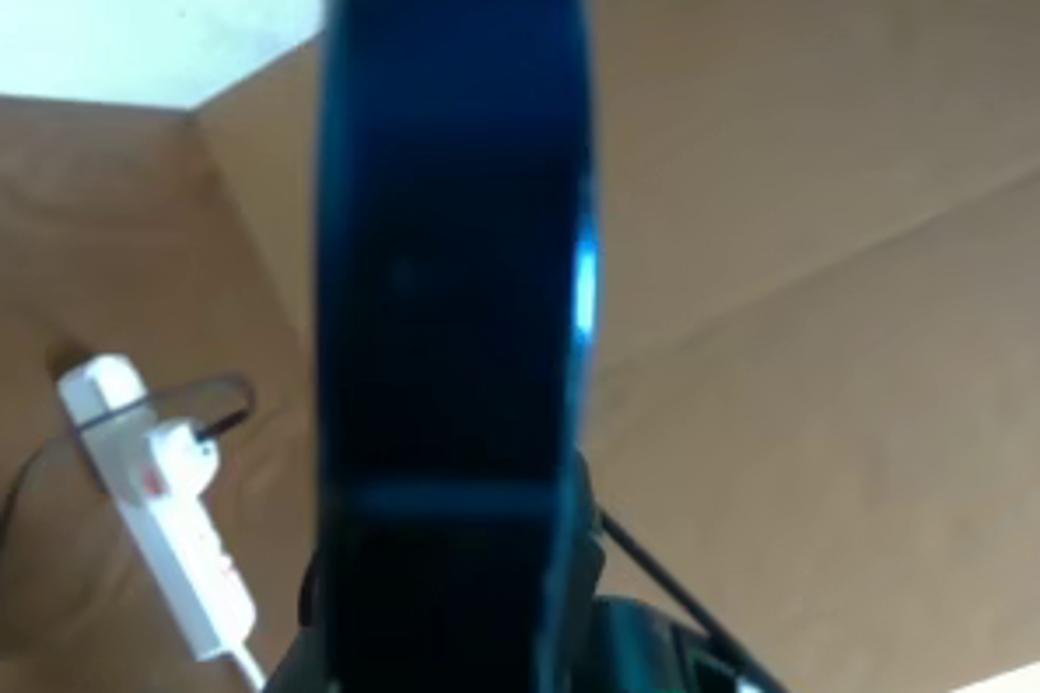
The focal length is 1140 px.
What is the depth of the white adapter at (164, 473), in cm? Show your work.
Actual size ≈ 20.5 cm
Edges: (103, 358), (247, 630)
Apparent size = sqrt((247 - 103)^2 + (630 - 358)^2) = 308 px
Distance from the camera = focal length * actual size / apparent size = 1140 * 20.5 / 308 = 75.9 cm
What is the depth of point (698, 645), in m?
0.380
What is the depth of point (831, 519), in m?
1.033
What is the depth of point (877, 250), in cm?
99.4
